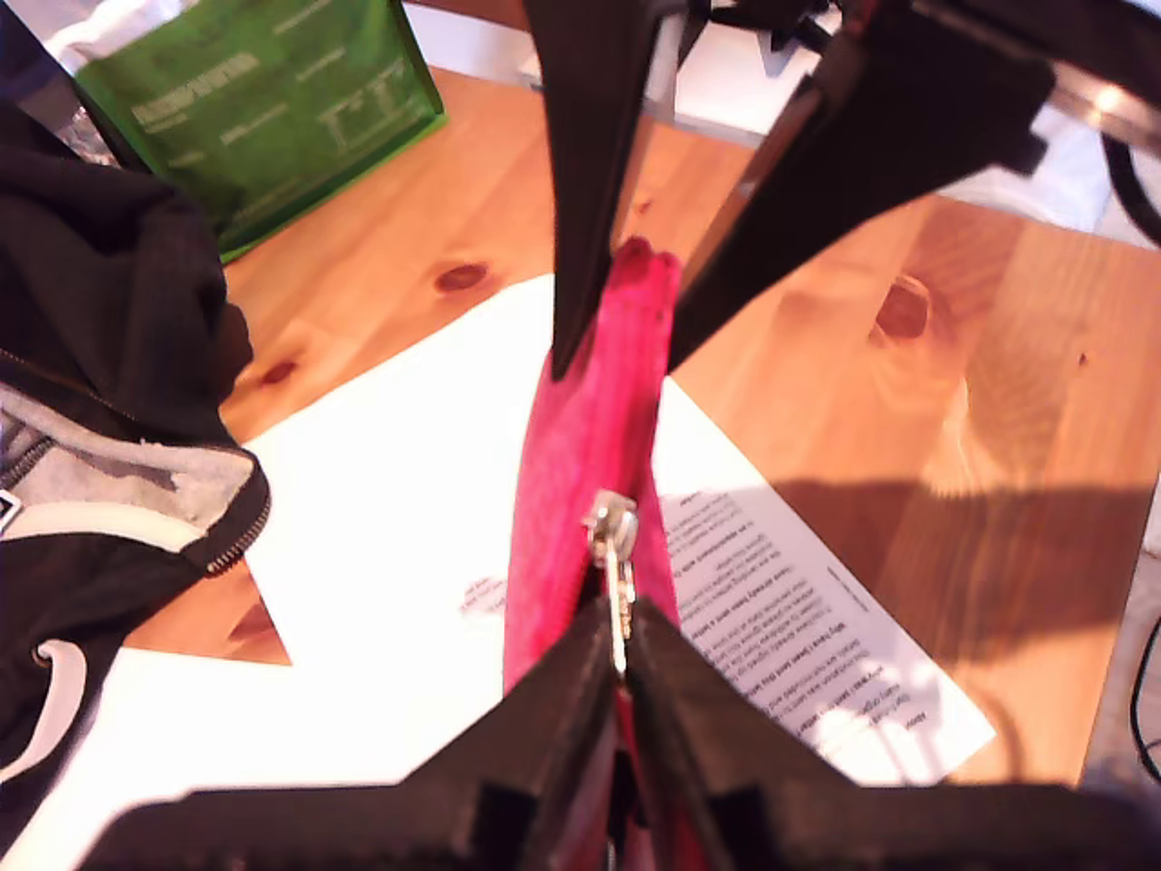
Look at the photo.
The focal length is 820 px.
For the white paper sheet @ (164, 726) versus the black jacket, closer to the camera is the white paper sheet.
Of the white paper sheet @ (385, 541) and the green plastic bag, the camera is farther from the green plastic bag.
